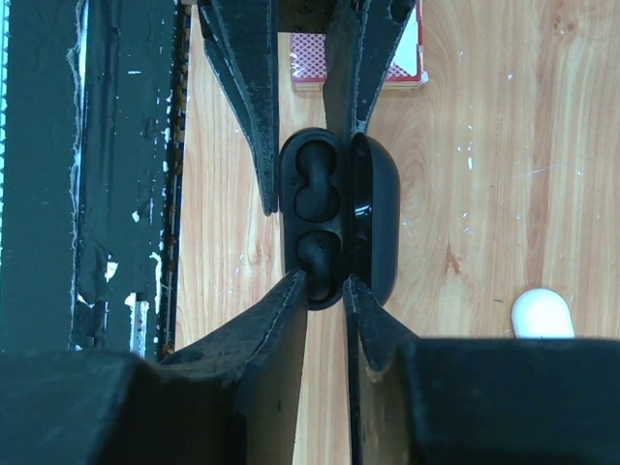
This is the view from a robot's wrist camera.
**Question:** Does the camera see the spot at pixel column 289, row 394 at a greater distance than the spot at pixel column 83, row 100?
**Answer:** No

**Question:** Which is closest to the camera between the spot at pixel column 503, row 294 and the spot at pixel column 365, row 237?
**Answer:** spot at pixel column 365, row 237

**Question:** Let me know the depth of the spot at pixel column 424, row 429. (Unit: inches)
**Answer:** 1.2

